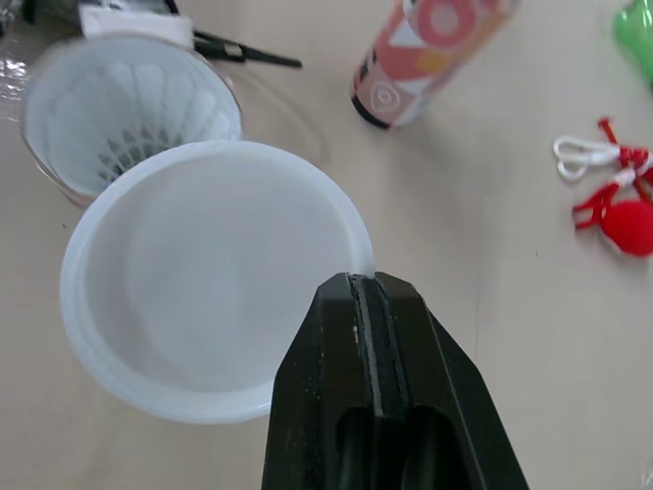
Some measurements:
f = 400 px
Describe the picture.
A black gripper is at the edge of a round white dish on a pale surface, with a ribbed cup, a pink patterned cylinder and a red and white corded item around it.
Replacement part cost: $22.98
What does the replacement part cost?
$22.98
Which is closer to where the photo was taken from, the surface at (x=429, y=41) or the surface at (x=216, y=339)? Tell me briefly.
I'd say the surface at (x=216, y=339).
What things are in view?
White round bowl or lid, ribbed cup, patterned cylinder, red and white corded item, green object, black gripper
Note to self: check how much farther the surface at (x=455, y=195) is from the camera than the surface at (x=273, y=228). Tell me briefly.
The surface at (x=455, y=195) is 24.1 cm farther back.
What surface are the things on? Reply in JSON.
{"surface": "pale beige tabletop"}
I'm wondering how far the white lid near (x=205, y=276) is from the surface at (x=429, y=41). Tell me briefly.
That's roughly 22.7 cm.
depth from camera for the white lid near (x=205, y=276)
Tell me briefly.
Close to 11.3 cm.
